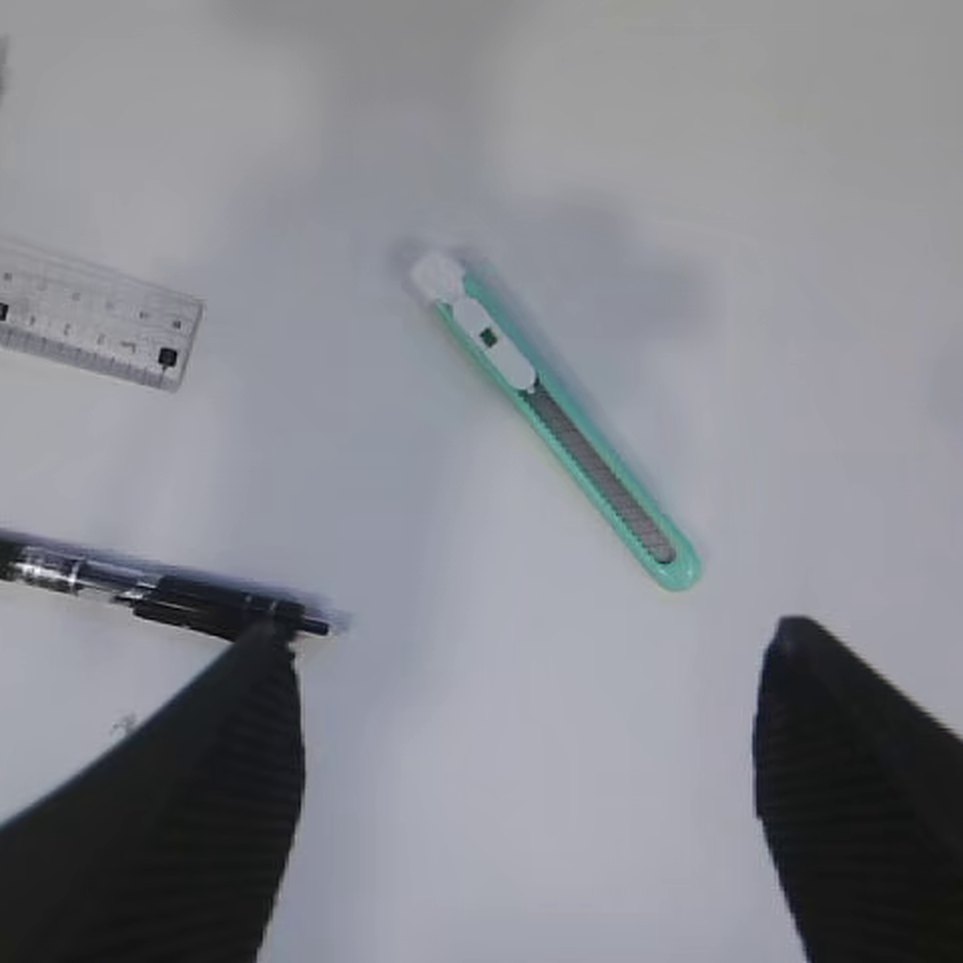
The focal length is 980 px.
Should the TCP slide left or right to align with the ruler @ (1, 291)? left
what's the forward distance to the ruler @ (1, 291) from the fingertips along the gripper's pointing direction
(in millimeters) 198 mm
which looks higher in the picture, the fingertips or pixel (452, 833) the fingertips
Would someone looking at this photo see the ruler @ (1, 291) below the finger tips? no
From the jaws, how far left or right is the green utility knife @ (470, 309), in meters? left 0.012 m
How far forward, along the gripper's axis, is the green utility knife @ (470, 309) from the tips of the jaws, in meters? 0.186 m
